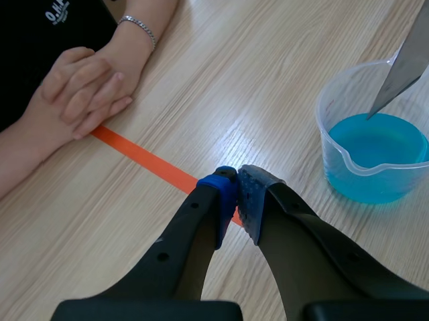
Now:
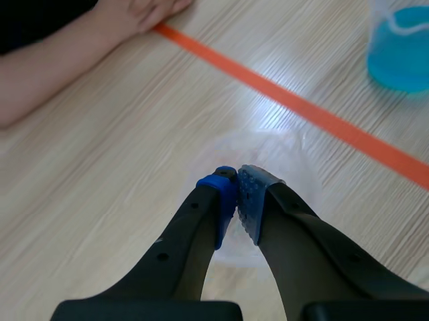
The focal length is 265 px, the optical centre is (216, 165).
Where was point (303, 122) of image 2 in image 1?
hidden
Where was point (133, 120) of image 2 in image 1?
[69, 251]
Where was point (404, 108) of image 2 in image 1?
[376, 222]
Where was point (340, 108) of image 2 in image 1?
hidden
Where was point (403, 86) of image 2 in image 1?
[369, 199]
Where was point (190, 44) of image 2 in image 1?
[133, 150]
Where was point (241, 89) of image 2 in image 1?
hidden
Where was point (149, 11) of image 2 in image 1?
[83, 118]
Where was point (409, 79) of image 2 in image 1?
[376, 195]
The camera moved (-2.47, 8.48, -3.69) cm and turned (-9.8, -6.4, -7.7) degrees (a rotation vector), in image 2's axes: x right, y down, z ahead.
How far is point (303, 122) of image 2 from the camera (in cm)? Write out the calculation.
Match in image 1: hidden, so can't triangulate
Estimated depth: about 27.4 cm
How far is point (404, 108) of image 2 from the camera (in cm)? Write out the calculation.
Match in image 1: (376, 222)
Lens distortion: small
With the camera's turn undone = (376, 222) rotated by (9.8, 6.4, 7.7) degrees = (407, 202)
Disparity in y = 202 - 108 = 94 px
Pixels from centre = 202 - 165 = 37 px
Depth = (focal length * move down - pixels from centre * move ahead) / disparity = (265 * 8.48 - 37 * (-3.69)) / 94 = (2247.2 - (-136.53)) / 94 = 2383.73 / 94 = 25.4 cm
